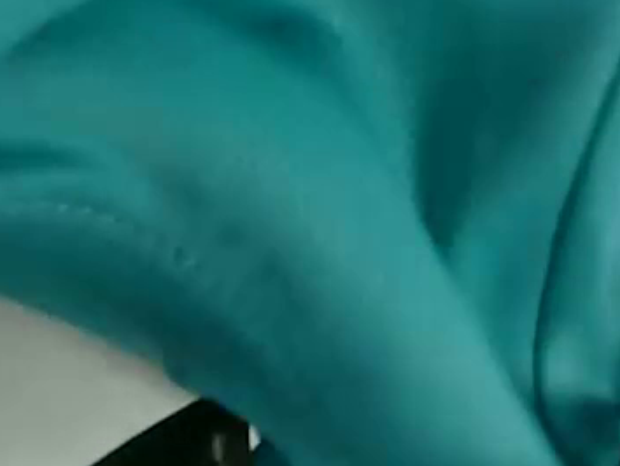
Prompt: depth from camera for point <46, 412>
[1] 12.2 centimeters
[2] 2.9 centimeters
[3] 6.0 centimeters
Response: [1]

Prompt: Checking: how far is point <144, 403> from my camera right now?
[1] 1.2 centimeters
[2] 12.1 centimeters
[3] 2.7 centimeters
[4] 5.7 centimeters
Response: [2]

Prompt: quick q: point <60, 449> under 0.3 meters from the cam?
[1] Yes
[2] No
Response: [1]

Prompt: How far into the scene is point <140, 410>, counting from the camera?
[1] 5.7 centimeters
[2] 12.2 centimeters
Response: [2]

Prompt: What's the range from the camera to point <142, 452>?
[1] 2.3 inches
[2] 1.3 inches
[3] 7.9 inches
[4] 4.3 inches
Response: [4]

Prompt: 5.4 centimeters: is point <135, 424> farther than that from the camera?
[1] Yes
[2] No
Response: [1]

